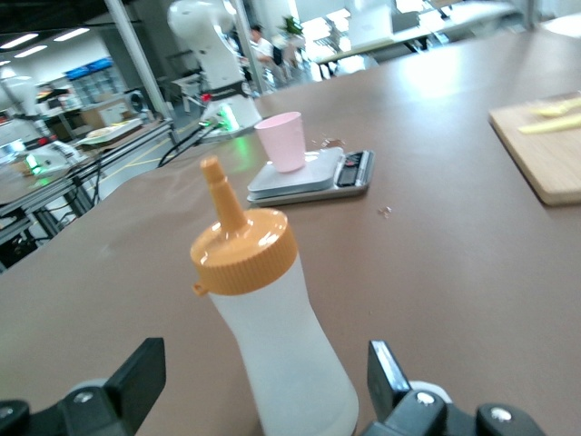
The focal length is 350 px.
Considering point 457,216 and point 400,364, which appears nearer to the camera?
point 400,364

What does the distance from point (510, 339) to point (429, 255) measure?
12.1cm

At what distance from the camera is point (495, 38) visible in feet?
4.479

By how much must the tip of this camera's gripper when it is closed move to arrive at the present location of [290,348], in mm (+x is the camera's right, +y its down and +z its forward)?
(10, 8, 21)

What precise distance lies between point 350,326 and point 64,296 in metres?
0.438

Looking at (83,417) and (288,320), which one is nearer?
(83,417)

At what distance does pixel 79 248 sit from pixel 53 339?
0.274 meters

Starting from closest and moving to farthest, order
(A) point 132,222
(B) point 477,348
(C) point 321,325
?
(B) point 477,348, (C) point 321,325, (A) point 132,222

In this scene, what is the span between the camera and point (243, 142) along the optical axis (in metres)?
1.019

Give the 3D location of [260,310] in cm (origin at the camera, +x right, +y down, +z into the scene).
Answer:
(-1.6, 4.3, 16.8)

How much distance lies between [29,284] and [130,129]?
1616 millimetres

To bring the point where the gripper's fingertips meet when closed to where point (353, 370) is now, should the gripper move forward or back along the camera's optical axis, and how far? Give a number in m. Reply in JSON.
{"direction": "forward", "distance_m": 0.113}

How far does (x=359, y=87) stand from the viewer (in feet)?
4.102

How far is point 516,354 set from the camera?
0.250 m

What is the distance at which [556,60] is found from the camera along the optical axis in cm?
87.0

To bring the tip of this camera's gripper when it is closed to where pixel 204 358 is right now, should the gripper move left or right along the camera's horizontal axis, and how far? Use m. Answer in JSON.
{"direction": "left", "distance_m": 0.072}

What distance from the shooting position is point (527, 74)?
83.0 cm

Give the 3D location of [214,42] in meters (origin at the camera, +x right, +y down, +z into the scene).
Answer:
(-0.231, -0.524, 1.032)

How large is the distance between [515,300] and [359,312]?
5.15 inches

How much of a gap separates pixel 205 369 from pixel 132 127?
6.570 feet

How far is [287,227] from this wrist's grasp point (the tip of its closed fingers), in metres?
0.057

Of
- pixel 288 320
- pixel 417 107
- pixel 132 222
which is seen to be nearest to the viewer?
pixel 288 320

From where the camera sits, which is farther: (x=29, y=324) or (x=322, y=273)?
(x=29, y=324)

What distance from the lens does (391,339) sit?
29.2 centimetres

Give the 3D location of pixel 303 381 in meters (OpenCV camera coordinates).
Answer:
(0.006, 0.091, 0.197)

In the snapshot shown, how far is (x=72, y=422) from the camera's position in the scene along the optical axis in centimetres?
9.5

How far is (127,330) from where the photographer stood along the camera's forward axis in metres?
0.402
